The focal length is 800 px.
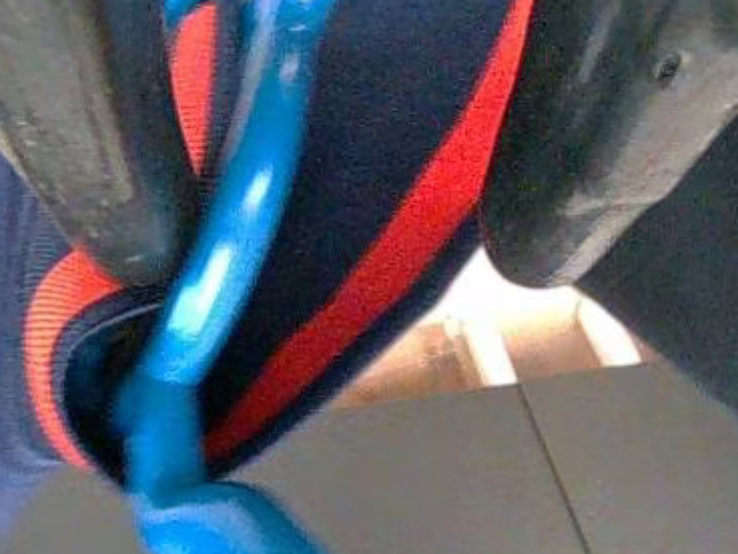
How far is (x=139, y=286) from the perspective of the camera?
0.290 ft

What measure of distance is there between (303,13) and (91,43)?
38 millimetres

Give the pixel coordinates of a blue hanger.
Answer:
(257, 183)

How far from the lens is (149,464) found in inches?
3.37

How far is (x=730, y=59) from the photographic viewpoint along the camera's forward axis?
0.208ft

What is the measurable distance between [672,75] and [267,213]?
0.142 ft

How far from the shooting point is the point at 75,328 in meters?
0.090

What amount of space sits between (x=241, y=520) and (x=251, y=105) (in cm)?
4.5

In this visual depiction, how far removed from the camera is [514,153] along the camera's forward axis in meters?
0.089

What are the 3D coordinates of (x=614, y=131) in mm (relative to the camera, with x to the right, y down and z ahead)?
(21, -13, 72)

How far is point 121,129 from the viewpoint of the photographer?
6.6 cm

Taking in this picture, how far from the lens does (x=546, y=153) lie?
82 millimetres

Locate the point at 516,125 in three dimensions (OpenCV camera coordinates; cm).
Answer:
(1.6, -1.6, 8.8)

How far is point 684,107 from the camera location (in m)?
0.067

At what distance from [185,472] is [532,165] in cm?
5.0
